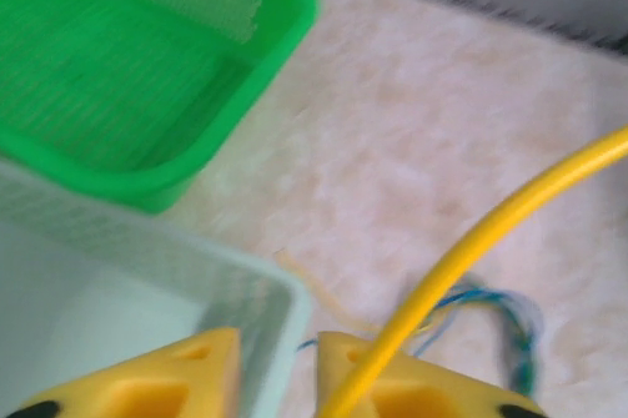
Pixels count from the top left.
### After spinning the image half a turn, is the green basket near <99, 33> on the left-hand side?
no

### Sliding the green basket near <99, 33> straight sideways out of the frame, which way is the longer trip, right or left?
right

### To set a sponge in the opposite half of the image from the part of the white basket near <24, 283>, should the robot put it in the left or right half?
right

